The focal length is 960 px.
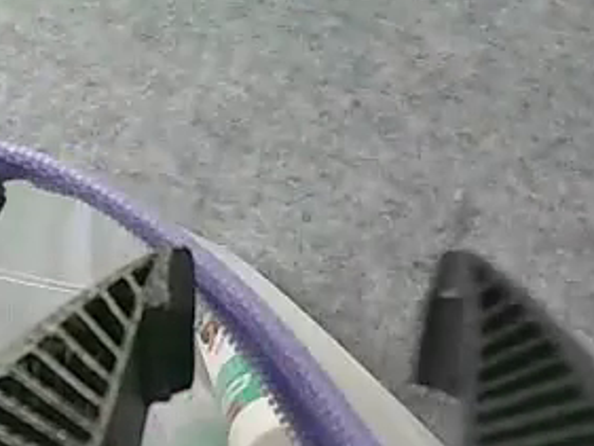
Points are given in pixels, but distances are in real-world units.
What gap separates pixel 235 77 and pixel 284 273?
110 mm

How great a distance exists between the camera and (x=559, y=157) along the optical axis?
403 mm

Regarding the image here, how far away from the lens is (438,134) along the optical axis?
0.416m

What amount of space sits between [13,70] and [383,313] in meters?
0.224

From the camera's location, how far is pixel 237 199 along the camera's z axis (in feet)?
1.338

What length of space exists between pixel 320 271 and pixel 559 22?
0.169 metres

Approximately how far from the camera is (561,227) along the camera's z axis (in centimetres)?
38.4

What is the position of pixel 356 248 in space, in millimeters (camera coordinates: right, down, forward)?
(24, 10, 389)

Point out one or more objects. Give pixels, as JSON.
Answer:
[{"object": "glue stick", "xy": [256, 425]}]

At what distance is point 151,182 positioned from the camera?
41.8cm

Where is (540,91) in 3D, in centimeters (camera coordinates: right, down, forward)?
(10.6, -5.7, 42.2)

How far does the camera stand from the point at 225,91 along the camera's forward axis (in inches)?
17.40

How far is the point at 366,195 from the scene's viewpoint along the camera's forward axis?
40.2 centimetres

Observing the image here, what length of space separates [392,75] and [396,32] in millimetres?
28

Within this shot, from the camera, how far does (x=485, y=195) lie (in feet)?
1.299

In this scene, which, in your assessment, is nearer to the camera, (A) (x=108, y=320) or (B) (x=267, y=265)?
(A) (x=108, y=320)
